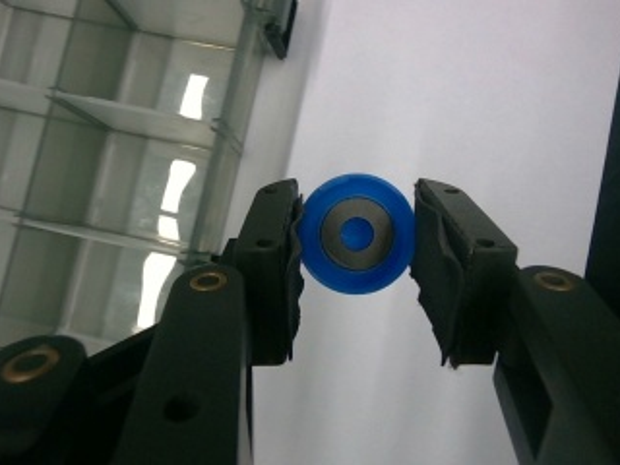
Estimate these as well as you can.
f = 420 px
the spot at pixel <409, 341> z distance from camera (inches): 7
the dark hub @ <355, 233> z distance from camera (inches): 4
the spot at pixel <460, 425> z distance from camera (inches): 7
the spot at pixel <39, 123> z distance from camera (inches): 8
the spot at pixel <260, 396> z distance from camera (inches): 7
the spot at pixel <43, 403> z distance from camera (inches): 2
lens-to-spot at pixel <384, 33> distance (inches): 8
the spot at pixel <78, 446> depth value (inches): 2
